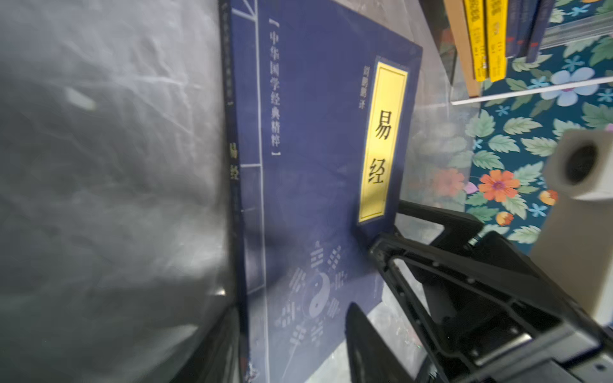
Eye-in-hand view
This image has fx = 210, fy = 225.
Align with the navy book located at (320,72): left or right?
right
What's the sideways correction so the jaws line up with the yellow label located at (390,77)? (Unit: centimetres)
6.5 right
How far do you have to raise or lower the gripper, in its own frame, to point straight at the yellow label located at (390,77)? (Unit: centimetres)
8.8 up
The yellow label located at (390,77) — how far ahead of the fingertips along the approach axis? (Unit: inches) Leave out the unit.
3.7
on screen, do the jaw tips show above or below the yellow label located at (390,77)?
below
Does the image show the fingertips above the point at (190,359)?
yes
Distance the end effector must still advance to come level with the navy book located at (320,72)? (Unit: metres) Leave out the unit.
0.058
